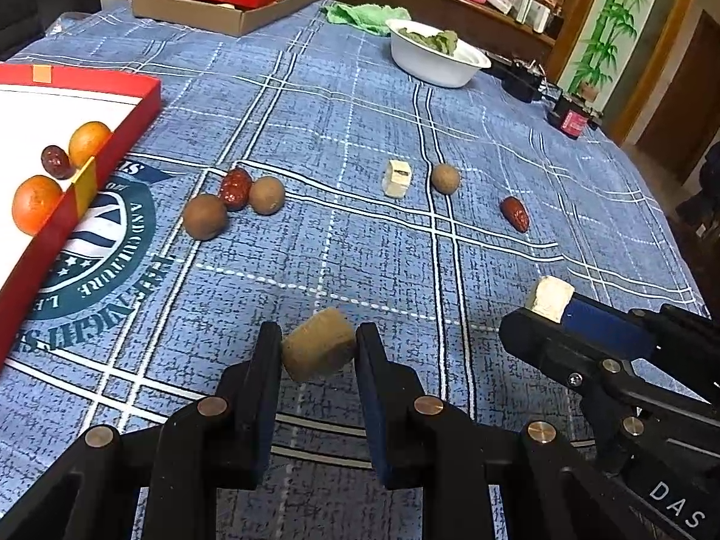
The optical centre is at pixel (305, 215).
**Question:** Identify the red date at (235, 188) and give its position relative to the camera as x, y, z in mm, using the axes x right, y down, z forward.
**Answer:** [-45, -31, 217]

